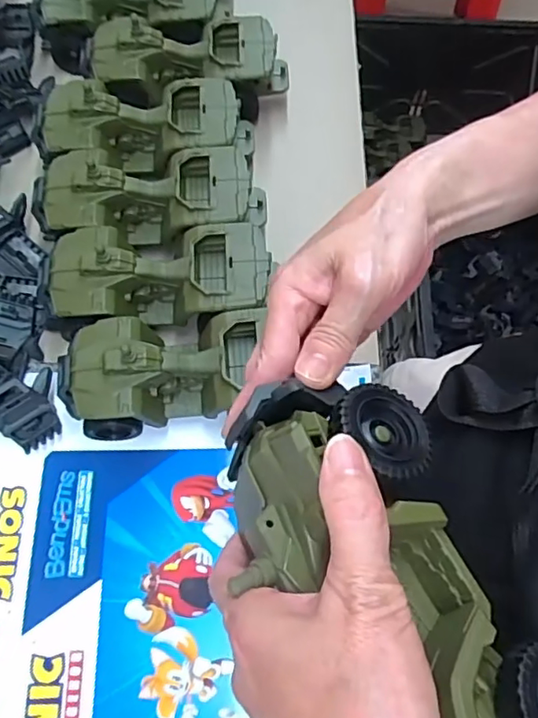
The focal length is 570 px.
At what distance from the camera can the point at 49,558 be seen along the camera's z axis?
1.426 feet

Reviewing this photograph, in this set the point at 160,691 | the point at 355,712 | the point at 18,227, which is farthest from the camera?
the point at 18,227

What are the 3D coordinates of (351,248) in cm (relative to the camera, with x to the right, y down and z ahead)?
(3.7, -4.9, 25.5)

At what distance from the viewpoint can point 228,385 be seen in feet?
1.375

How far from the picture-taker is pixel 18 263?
20.00 inches

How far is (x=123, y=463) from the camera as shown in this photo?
0.466 metres

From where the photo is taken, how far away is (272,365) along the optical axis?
26.6cm

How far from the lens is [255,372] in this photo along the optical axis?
0.269m

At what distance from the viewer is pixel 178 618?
425mm

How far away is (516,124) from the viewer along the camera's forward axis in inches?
11.05

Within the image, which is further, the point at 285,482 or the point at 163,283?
the point at 163,283

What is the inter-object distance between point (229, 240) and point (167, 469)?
191mm

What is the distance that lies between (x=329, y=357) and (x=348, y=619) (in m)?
0.114

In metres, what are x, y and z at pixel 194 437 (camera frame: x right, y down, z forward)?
(-0.061, 0.064, 0.470)

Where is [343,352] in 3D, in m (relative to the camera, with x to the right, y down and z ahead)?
(0.034, -0.003, 0.261)

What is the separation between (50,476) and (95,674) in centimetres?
14.9

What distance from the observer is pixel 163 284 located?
467 mm

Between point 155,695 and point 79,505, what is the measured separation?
147mm

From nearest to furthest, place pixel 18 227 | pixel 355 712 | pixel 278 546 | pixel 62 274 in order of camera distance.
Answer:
pixel 355 712
pixel 278 546
pixel 62 274
pixel 18 227

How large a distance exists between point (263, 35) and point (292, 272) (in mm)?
379

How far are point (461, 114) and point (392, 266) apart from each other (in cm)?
126.9

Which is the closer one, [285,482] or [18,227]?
[285,482]

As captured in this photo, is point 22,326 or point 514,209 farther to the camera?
point 22,326
